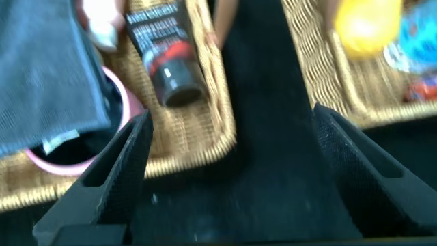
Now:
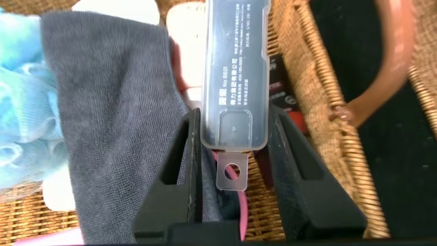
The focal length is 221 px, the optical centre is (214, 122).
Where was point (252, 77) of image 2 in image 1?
out of view
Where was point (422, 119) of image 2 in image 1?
[293, 58]
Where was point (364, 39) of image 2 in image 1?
out of view
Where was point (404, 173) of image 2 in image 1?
[276, 98]
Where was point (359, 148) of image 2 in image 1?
[222, 65]
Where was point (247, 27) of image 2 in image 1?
out of view
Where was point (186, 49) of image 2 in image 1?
out of view
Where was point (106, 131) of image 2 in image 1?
out of view
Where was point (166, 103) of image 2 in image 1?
[60, 27]
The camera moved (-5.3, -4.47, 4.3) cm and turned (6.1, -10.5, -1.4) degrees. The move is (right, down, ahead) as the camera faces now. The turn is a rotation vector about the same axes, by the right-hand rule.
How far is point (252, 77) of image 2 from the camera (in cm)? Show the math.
Same point in image 1: out of view, so can't triangulate
Depth ≈ 11.2 cm
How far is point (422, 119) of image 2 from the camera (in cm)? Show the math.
Same point in image 1: (293, 58)
Lens distortion: small
With the camera's turn undone = (293, 58) rotated by (-6.1, 10.5, 1.4) degrees = (341, 81)
Disparity in x = 341 - 422 = -81 px
Pixels from centre = 341 - 214 = 127 px
Depth = (focal length · move right - pixels from centre · move ahead) / disparity = (221 · (-5.3) - 127 · 4.3) / (-81) = (-1171.3 - 546.1) / (-81) = -1717.4 / (-81) = 21.2 cm
